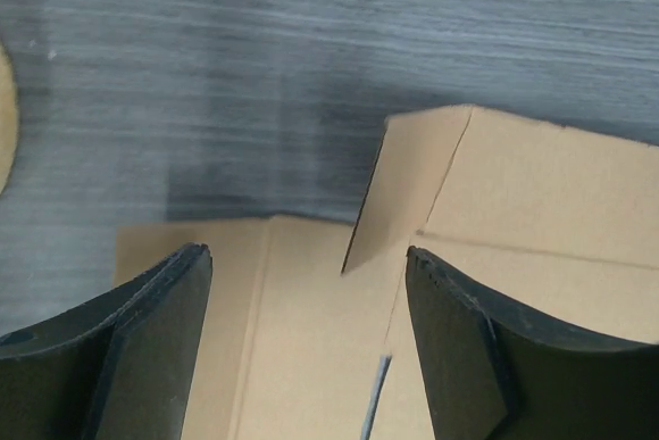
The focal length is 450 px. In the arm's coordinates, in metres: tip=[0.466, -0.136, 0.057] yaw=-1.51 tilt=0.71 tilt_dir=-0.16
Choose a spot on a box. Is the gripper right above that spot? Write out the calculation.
Box: at (555, 215)
Spot straight below the gripper: (292, 230)
Offset right in the picture ~ 0.121 m
Offset up in the picture ~ 0.001 m
Picture right, in the arm's axes = (cos(yaw), sin(yaw)) = (cos(-1.51), sin(-1.51)) = (0.061, -0.998)
Picture up, in the arm's axes = (-sin(yaw), cos(yaw)) = (0.998, 0.061)
Move = offset right * picture right + offset up * picture up = 0.121 * (0.061, -0.998) + 0.001 * (0.998, 0.061) = (0.008, -0.121) m
Goal = tip + move = (0.466, -0.136) + (0.008, -0.121) = (0.474, -0.257) m
Length of the move = sqrt(0.008**2 + (-0.121)**2) = 0.121 m
Lined up (within 0.02 m)? 0.121 >= 0.02, so no
